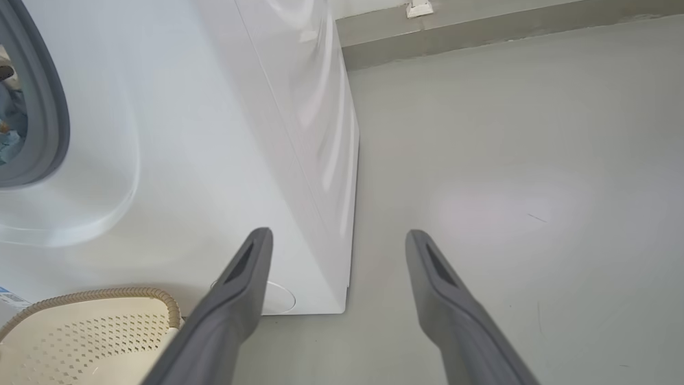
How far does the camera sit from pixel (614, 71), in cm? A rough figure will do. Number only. 66
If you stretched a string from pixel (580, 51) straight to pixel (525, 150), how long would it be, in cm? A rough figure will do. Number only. 37
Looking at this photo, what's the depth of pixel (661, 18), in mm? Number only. 754
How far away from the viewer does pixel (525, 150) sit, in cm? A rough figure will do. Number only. 56
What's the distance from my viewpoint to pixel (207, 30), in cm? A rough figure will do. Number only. 18
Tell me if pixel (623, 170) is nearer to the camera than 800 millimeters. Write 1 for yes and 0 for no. 1
